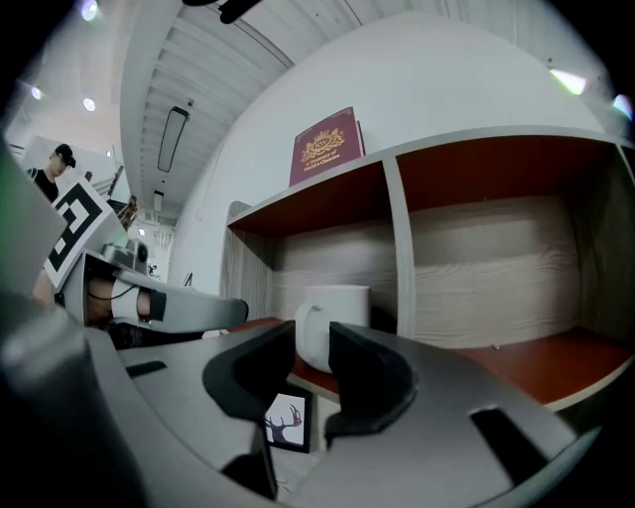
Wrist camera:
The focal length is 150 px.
(1) Which one is closer to the lens, the surface at column 372, row 122 or the cup at column 341, row 317, in this image? Reply in plain English.
Solution: I'd say the cup at column 341, row 317.
(2) Let me know the depth of the surface at column 230, row 209. In millimeters, please. Roughly is fine. Reply in plain English.
Solution: Approximately 291 mm.
(3) For the surface at column 393, row 284 and the surface at column 314, row 257, which is farther from the camera? Reply in plain English.
Solution: The surface at column 314, row 257 is farther.
